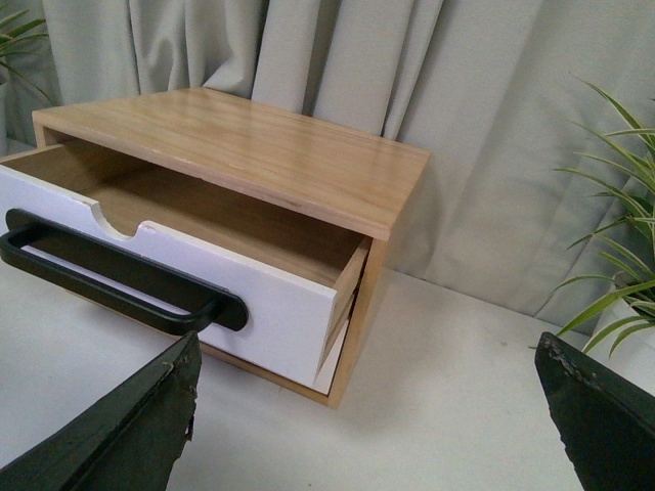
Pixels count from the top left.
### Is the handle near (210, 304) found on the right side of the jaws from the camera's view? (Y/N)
N.

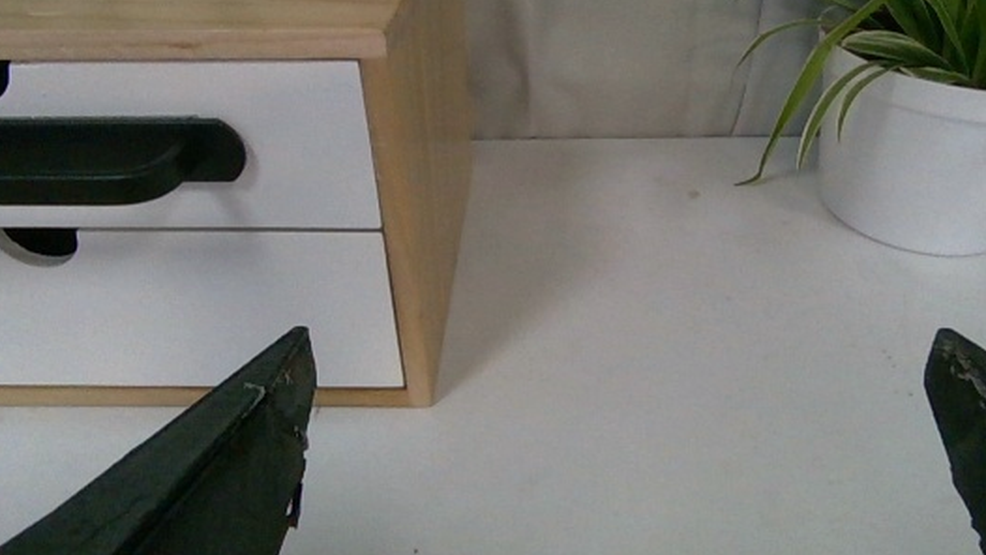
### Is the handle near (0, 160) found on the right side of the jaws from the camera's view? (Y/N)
N.

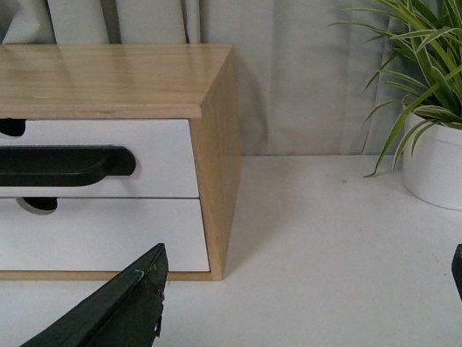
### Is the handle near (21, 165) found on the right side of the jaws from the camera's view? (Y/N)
N.

